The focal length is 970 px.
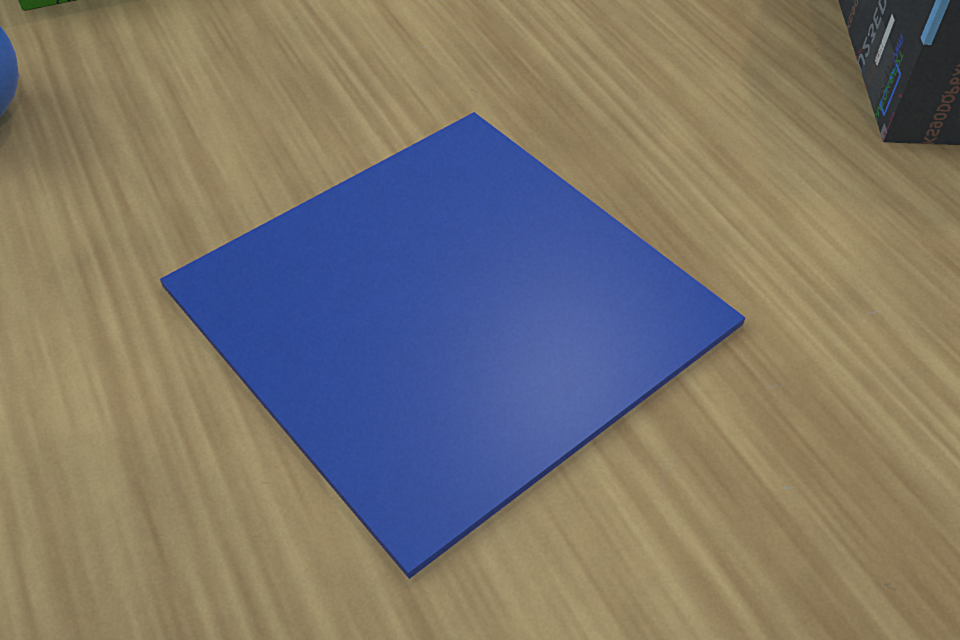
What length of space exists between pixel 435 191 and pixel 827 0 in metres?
0.17

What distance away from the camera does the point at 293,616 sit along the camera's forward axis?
195mm

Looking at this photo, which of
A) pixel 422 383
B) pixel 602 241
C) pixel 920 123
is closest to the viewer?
pixel 422 383

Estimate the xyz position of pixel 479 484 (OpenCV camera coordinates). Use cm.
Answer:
(0.0, 3.6, 21.1)

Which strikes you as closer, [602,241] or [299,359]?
[299,359]

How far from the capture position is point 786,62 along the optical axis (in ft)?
1.03

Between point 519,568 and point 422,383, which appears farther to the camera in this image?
point 422,383

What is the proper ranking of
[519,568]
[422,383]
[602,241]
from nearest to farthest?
[519,568] → [422,383] → [602,241]

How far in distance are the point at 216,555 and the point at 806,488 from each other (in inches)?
5.07

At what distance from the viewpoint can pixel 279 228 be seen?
26.1cm

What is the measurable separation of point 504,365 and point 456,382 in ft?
0.04

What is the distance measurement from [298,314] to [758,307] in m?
0.12

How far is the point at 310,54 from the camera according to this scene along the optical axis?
1.037ft

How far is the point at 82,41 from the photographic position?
0.32m

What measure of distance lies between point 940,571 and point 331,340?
14.5 cm

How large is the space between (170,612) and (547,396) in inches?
3.69

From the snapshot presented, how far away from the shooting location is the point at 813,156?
0.28 metres

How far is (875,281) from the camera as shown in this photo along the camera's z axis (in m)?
0.25

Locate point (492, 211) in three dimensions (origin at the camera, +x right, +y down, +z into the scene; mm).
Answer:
(3, -30, 265)

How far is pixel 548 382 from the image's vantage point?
0.23 meters

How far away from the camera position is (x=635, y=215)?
0.27 metres

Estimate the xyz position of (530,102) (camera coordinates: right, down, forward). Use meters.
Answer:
(0.016, -0.068, 0.300)

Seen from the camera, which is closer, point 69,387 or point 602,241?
point 69,387
